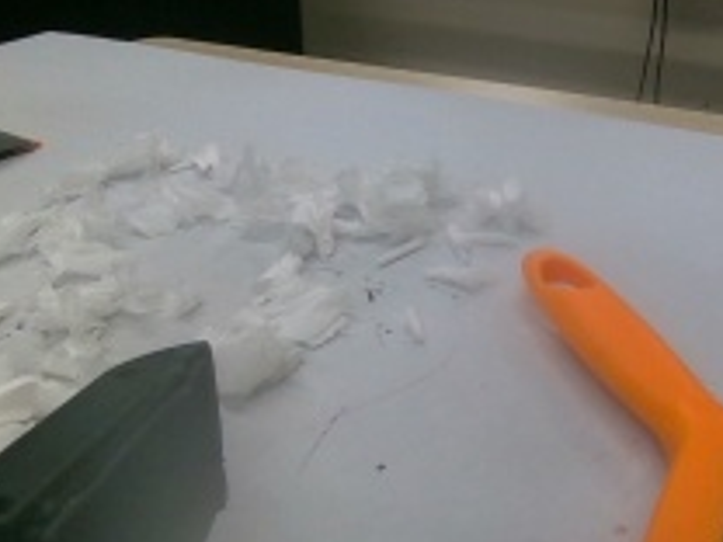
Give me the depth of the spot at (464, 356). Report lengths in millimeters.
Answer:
Roughly 232 mm.
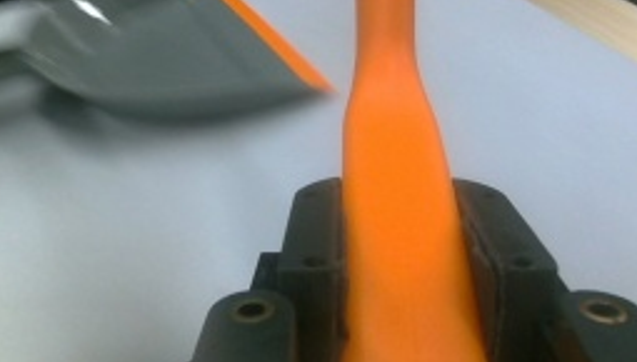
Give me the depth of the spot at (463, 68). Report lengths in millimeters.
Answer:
Roughly 337 mm.
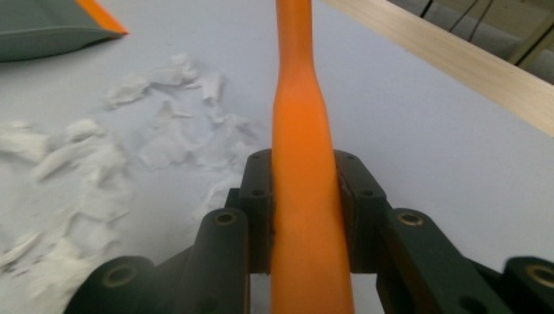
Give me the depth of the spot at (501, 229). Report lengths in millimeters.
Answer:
Roughly 159 mm.
